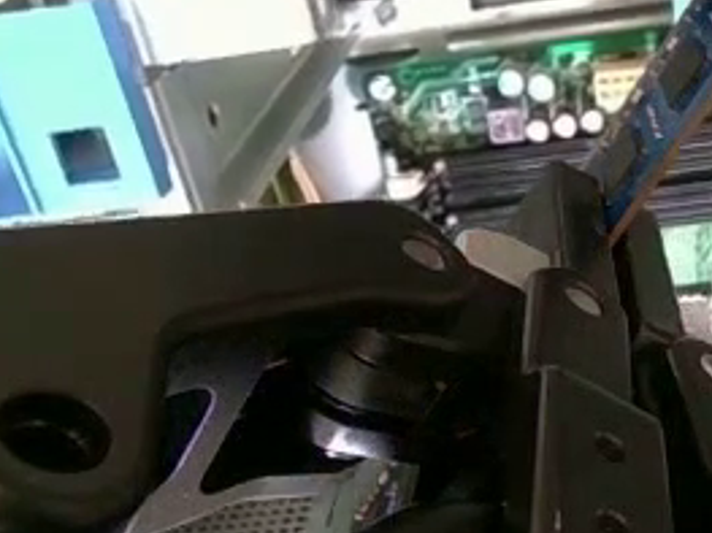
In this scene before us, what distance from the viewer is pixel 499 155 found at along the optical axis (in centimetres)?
35.2

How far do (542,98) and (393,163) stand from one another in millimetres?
56

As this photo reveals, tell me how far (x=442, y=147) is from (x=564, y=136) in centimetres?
4.4

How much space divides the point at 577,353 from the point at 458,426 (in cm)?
1.4

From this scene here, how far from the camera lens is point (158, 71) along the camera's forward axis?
8.48 inches

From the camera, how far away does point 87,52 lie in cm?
19.9

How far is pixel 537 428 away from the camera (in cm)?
9.0

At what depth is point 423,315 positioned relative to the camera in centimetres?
10.5

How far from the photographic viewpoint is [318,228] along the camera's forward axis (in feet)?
0.35

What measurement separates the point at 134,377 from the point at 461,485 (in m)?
0.04

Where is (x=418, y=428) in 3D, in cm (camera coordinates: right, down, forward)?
(0.7, 1.7, 11.0)

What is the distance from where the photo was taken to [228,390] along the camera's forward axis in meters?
0.10

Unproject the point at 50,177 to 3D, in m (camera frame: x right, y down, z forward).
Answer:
(-0.056, -0.017, 0.213)

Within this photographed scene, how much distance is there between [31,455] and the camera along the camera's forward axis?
0.248ft

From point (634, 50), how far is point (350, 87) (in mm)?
97

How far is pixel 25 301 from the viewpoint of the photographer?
0.274ft

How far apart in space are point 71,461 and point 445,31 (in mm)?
293

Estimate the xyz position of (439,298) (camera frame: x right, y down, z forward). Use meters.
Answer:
(0.009, 0.003, 0.106)
